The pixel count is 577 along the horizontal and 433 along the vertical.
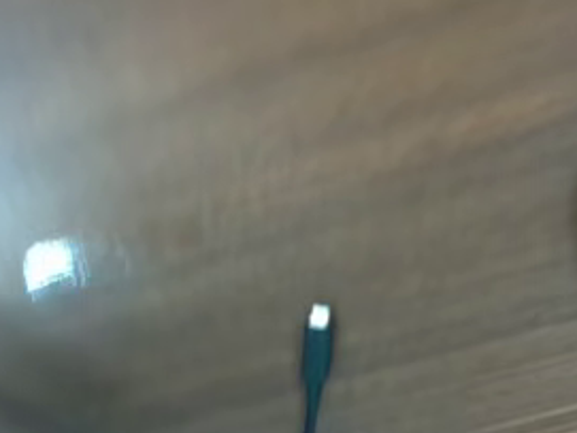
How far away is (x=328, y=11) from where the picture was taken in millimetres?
292

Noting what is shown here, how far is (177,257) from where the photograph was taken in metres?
0.308

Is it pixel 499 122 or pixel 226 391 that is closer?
pixel 499 122

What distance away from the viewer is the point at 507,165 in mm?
283

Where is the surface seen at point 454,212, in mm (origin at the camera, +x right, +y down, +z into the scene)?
(70, -2, 287)

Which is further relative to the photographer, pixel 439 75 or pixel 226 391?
pixel 226 391

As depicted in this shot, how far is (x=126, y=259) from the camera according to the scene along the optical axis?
31.2 cm

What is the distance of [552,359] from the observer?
28.3 cm

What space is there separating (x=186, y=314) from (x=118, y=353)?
0.037 m

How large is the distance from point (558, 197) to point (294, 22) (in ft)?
0.431

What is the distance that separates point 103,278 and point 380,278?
0.124m

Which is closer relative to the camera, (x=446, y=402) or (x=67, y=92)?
(x=446, y=402)

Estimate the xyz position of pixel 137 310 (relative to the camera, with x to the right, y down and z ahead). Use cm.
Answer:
(-6.8, 4.3, 31.3)

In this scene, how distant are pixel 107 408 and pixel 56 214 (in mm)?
92

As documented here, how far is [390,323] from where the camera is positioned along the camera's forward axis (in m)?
0.294

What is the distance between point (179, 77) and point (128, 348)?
4.82 inches

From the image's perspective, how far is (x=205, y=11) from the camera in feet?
0.988

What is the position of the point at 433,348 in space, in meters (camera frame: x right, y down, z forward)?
(0.062, 0.057, 0.291)

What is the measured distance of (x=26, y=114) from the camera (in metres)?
0.317

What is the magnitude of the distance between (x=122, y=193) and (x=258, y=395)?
0.108 metres

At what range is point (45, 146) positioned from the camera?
12.44 inches
